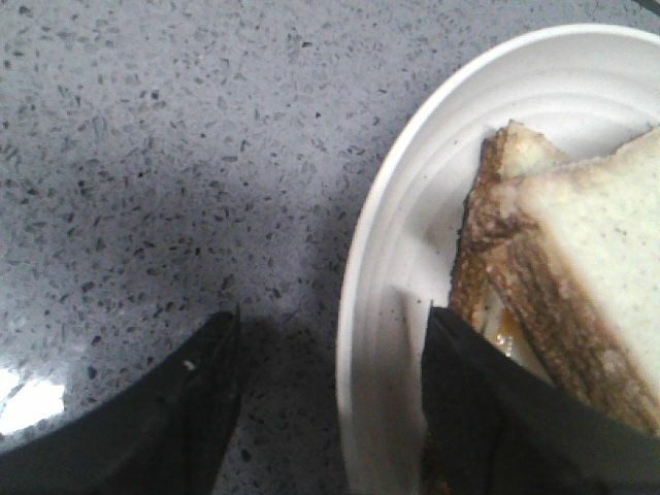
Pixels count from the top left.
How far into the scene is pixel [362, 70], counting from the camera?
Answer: I'd estimate 153 mm.
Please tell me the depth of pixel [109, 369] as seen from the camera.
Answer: 117 mm, roughly.
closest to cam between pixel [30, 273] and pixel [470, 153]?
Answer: Pretty sure it's pixel [30, 273].
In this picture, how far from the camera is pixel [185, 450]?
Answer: It's 80 mm away.
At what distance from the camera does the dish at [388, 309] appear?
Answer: Its depth is about 138 mm.
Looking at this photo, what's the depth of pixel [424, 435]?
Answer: 136 mm or so.
